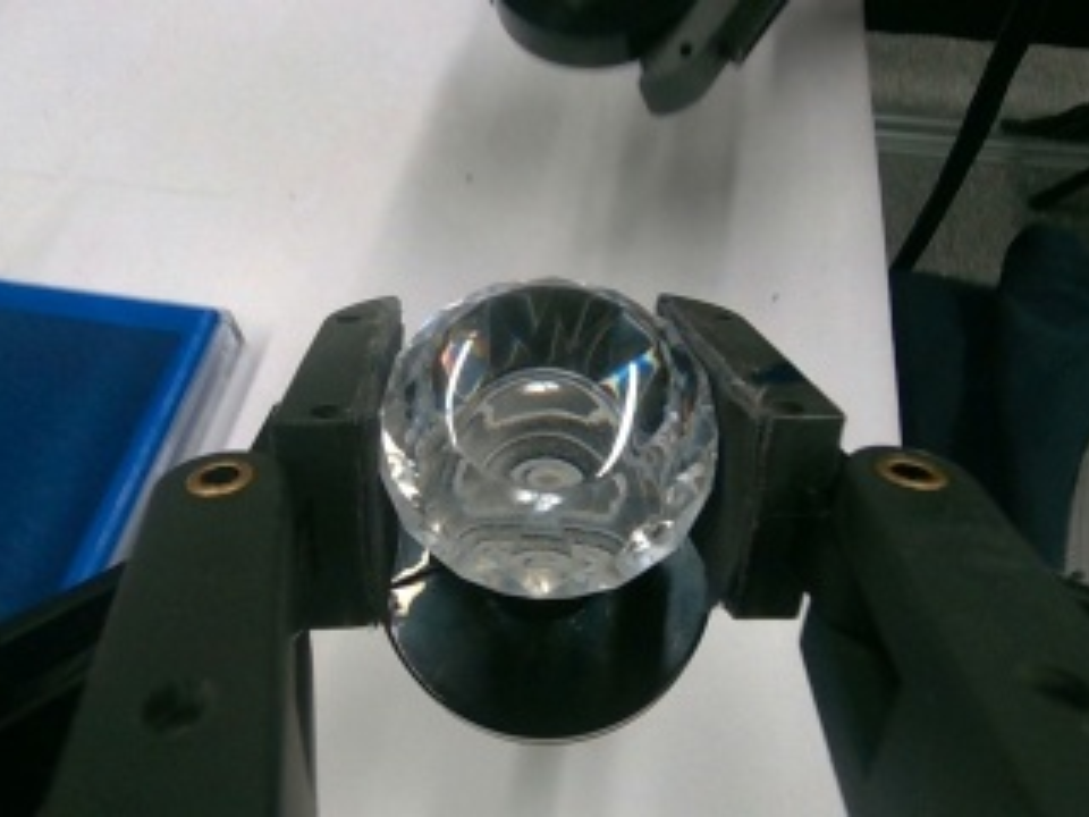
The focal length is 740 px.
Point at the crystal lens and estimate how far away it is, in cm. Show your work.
Position in the image: (546, 440)
Endpoints: (549, 280), (549, 597)
Apparent span = 597 − 280 = 317 px
Real span ≈ 4.3 cm
Depth = focal length × real span ÷ apparent span = 740 × 4.3 ÷ 317 = 10.0 cm
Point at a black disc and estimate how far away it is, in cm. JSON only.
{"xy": [549, 655], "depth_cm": 10.3}
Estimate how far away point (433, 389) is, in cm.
9.7
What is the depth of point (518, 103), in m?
0.26
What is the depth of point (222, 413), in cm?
20.3
